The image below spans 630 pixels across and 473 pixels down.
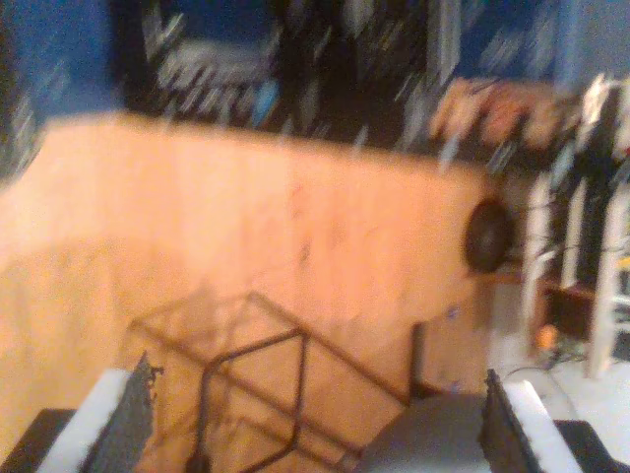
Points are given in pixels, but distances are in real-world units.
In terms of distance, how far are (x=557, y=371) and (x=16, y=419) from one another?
1.04 m

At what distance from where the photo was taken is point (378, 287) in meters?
0.81

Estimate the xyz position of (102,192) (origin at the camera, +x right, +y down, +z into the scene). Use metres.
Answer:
(-0.166, -0.032, 0.456)

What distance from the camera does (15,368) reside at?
1.416 ft

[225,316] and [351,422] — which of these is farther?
[351,422]

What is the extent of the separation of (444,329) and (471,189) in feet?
0.78

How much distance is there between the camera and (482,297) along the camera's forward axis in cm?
110.0

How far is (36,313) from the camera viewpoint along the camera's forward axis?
43.7 centimetres

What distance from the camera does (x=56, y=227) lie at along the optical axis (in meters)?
0.43

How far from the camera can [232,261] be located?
0.58 metres

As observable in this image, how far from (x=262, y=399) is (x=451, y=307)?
17.44 inches

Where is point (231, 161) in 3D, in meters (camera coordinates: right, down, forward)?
(-0.083, -0.067, 0.552)

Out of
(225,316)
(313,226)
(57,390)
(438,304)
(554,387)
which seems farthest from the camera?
(554,387)

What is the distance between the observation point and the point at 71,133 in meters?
0.42

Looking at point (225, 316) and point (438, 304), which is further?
point (438, 304)

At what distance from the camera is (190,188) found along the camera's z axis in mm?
522

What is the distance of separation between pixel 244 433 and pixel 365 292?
0.24 m

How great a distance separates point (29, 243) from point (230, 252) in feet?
0.65

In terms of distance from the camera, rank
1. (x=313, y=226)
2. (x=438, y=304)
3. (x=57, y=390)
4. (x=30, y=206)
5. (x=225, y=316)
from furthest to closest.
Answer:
(x=438, y=304) > (x=313, y=226) > (x=225, y=316) > (x=57, y=390) > (x=30, y=206)

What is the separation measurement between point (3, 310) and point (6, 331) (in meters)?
0.02

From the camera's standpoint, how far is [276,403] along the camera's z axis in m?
0.69

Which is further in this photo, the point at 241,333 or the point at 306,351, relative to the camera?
the point at 306,351

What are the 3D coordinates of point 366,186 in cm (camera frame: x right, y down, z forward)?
(5.4, -5.8, 73.3)
